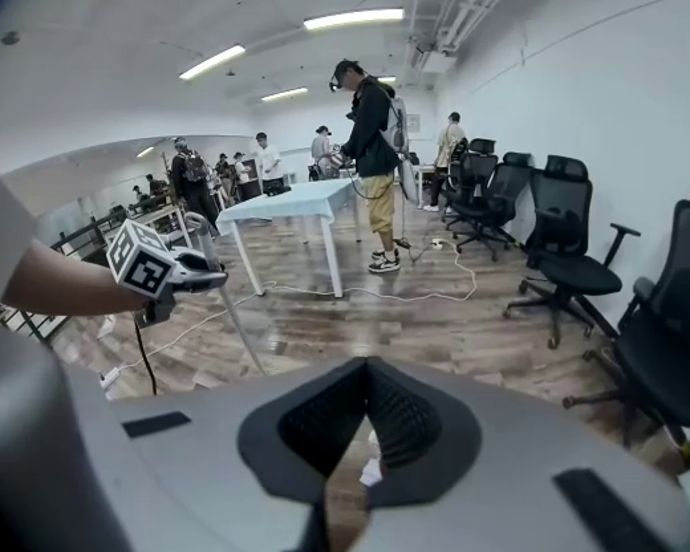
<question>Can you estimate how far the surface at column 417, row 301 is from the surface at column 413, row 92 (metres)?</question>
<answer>5.71m</answer>
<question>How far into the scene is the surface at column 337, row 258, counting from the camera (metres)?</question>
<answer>2.13m</answer>
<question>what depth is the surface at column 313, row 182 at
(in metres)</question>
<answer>2.00m</answer>
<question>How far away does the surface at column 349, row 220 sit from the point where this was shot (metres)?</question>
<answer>3.24m</answer>
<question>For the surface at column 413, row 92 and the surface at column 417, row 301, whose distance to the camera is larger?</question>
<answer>The surface at column 413, row 92</answer>
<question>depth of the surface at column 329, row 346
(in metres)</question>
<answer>1.18m</answer>
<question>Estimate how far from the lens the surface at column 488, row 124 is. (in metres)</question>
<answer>1.94m</answer>
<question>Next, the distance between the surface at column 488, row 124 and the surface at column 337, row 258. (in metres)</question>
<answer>2.88m</answer>
